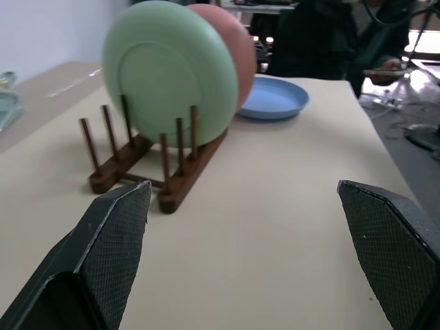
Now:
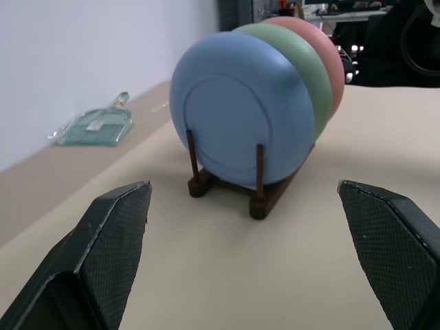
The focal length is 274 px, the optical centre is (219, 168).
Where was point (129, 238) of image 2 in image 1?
on the gripper
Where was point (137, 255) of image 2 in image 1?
on the gripper
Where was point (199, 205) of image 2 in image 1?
hidden
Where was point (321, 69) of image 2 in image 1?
[228, 53]
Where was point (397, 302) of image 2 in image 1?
on the gripper
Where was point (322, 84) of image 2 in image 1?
[230, 68]
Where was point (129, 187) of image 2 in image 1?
on the gripper
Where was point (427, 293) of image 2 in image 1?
on the gripper
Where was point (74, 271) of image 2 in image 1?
on the gripper
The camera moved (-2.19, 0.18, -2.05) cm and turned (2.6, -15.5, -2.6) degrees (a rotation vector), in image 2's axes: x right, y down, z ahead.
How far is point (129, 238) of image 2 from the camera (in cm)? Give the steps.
In image 1: it moves with the camera, so can't triangulate
Depth ≈ 8.0 cm
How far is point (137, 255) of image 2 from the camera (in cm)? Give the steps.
In image 1: it moves with the camera, so can't triangulate
Depth ≈ 8.7 cm
